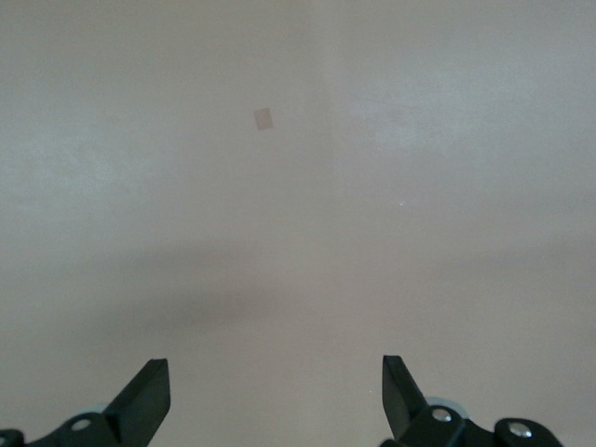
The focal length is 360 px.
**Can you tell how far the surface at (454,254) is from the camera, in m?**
0.570 meters

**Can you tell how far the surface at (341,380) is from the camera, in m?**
0.601 meters

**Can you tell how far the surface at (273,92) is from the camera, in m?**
0.532 meters

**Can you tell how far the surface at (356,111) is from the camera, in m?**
0.537 meters

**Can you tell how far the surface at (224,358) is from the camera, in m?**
0.593 meters

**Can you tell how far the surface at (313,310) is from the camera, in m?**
0.582 meters

